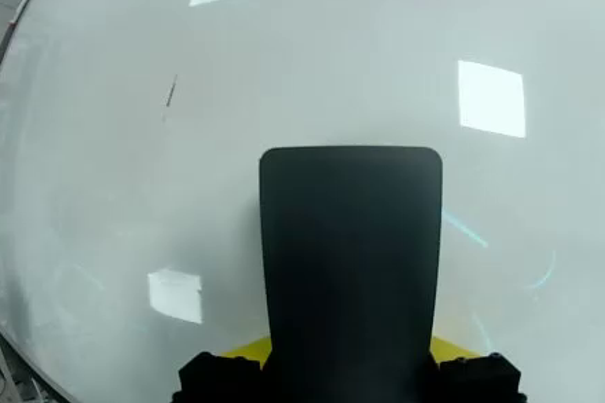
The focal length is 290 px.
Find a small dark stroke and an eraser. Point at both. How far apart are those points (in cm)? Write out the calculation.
Small dark stroke: pixel (172, 92), depth ≈ 10.8 cm
Eraser: pixel (349, 256), depth ≈ 7.7 cm
Gap across the image ≈ 10.9 cm
Depth gap = 10.8 - 7.7 = 3.1 cm
Total distance = sqrt(gap across the image^2 + depth gap^2) = sqrt(10.9^2 + 3.1^2) = 11.3 cm
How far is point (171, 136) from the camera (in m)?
0.110
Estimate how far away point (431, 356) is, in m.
0.086
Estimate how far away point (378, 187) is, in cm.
7.4
